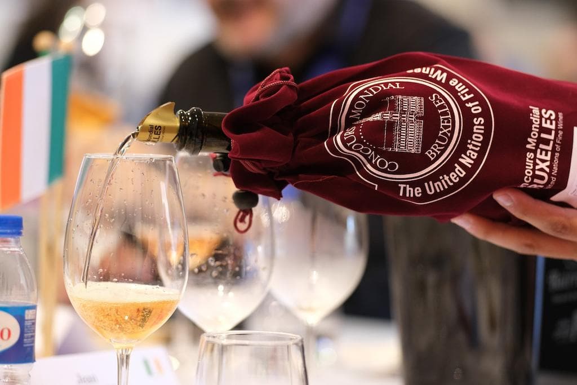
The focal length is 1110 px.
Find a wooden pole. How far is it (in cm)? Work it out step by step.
Position in the image: (50, 262)
Edges: (47, 356), (53, 183)
Span in pixels = √((53 − 47)² + (356 − 183)²) = 173 px
Real span ≈ 15.5 cm
Distance from the camera = focal length × real span ÷ span in pixels = 1110 × 15.5 ÷ 173 = 99.5 cm
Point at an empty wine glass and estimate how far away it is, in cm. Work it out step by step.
Position in the image: (315, 256)
Edges: (310, 358), (317, 197)
Span in pixels = √((317 − 310)² + (358 − 197)²) = 161 px
Real span ≈ 13.5 cm
Distance from the camera = focal length × real span ÷ span in pixels = 1110 × 13.5 ÷ 161 = 93.1 cm
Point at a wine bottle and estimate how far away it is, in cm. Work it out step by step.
Position in the image: (185, 129)
Edges: (140, 123), (229, 139)
Span in pixels = √((229 − 140)² + (139 − 123)²) = 90 px
Real span ≈ 5.6 cm
Distance from the camera = focal length × real span ÷ span in pixels = 1110 × 5.6 ÷ 90 = 69.1 cm
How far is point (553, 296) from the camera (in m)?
0.946
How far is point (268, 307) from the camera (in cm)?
116.2
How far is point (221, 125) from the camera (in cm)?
68.0
